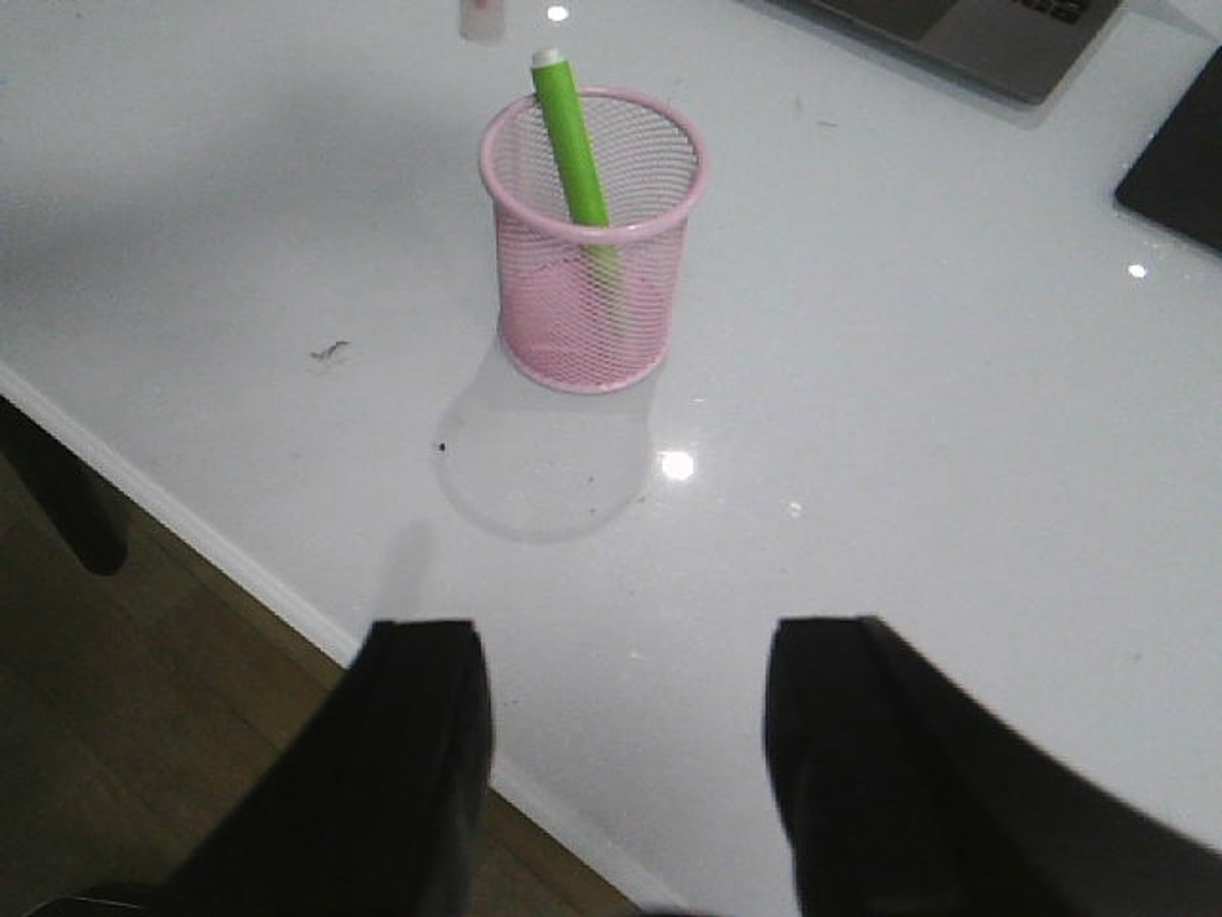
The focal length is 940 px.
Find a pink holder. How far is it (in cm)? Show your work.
Location: (587, 291)
Opposite edges: (496, 252), (684, 229)
Size in pixels = sqrt((684 - 496)**2 + (252 - 229)**2) = 189 px
True size ~ 7.5 cm
Distance = focal length * true size / size in pixels = 940 * 7.5 / 189 = 37.3 cm
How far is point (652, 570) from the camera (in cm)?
37.2
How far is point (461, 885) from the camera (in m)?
0.092
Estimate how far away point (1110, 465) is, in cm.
41.2
